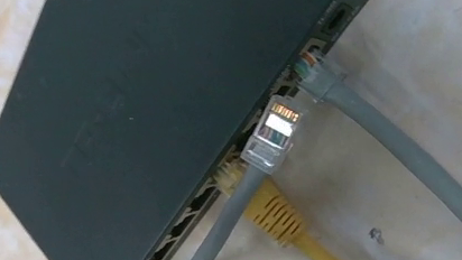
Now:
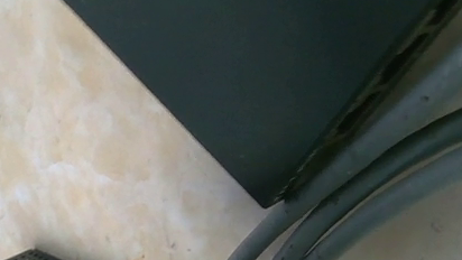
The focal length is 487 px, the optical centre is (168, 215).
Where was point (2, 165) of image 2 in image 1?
out of view
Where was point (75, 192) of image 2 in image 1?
out of view
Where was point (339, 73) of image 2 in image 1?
[126, 253]
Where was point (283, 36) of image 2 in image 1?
[102, 229]
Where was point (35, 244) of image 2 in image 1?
out of view
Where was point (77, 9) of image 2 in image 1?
out of view
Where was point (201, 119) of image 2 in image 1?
out of view
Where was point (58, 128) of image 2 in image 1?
out of view
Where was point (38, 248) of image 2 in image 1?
out of view
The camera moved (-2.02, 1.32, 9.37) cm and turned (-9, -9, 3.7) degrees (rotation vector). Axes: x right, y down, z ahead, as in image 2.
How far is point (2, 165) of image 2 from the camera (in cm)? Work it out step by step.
In image 1: out of view, so can't triangulate
Estimated depth: about 26.8 cm
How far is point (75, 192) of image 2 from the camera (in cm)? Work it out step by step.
In image 1: out of view, so can't triangulate
Estimated depth: about 22.4 cm
